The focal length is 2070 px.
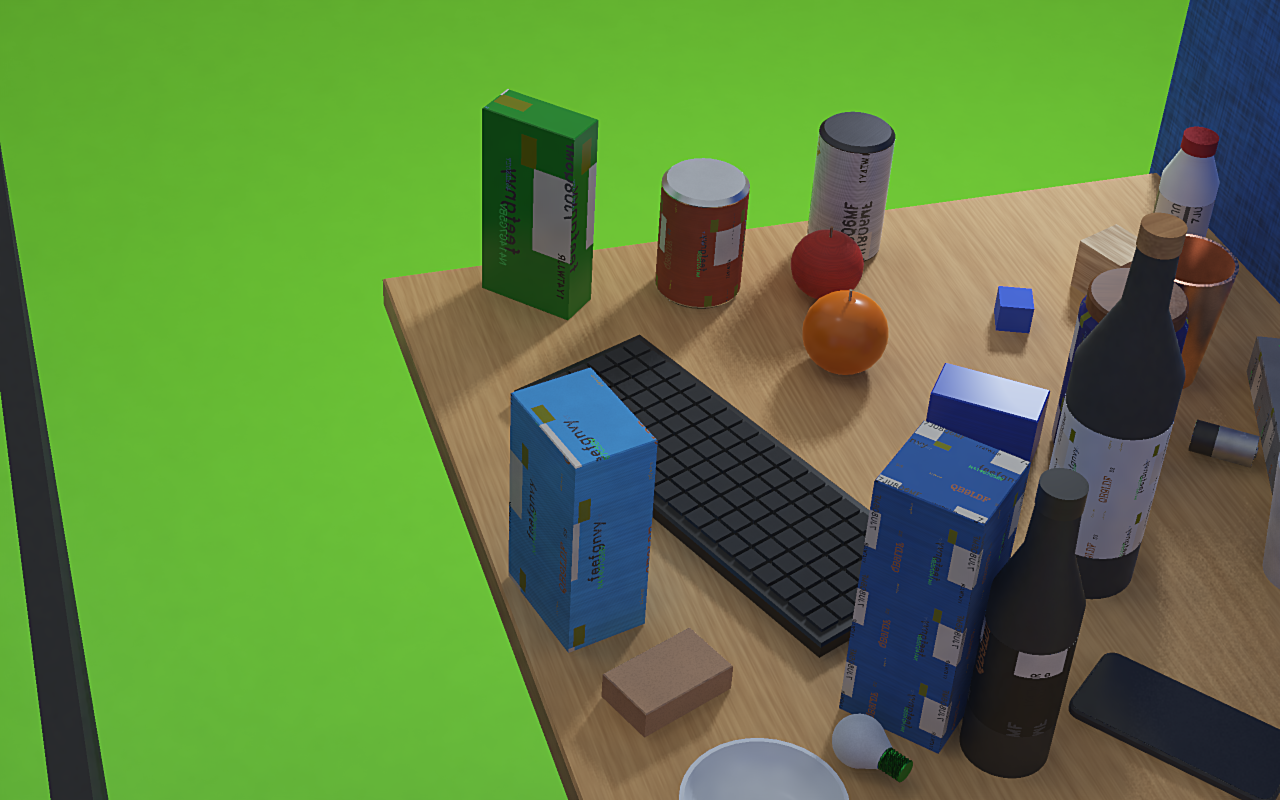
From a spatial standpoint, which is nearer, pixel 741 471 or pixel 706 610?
pixel 706 610

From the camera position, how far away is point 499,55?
12.494ft

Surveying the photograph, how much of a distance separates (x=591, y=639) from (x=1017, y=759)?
302 millimetres

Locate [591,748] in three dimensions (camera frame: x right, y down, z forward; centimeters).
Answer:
(-3.2, 23.1, 137.1)

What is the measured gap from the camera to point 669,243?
1.740 metres

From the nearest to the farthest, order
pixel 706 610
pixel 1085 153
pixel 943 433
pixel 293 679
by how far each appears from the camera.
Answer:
1. pixel 943 433
2. pixel 706 610
3. pixel 293 679
4. pixel 1085 153

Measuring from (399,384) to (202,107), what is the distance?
2.849 ft

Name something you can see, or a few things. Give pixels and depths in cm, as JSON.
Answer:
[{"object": "can", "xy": [852, 178], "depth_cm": 177.5}, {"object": "battery", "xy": [1224, 443], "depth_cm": 162.7}]

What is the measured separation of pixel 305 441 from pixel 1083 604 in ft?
5.842

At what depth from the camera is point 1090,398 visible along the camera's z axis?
1.412 m

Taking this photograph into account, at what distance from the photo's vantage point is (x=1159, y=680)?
56.51 inches

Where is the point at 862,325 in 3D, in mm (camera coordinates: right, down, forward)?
(179, -60, 1666)

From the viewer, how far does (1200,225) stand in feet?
5.893

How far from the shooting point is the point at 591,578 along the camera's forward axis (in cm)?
140.6

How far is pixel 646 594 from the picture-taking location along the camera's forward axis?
1447 mm

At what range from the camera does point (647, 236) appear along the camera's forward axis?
3.361 meters

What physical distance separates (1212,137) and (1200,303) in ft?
0.635

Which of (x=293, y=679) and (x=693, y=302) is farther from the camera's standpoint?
(x=293, y=679)
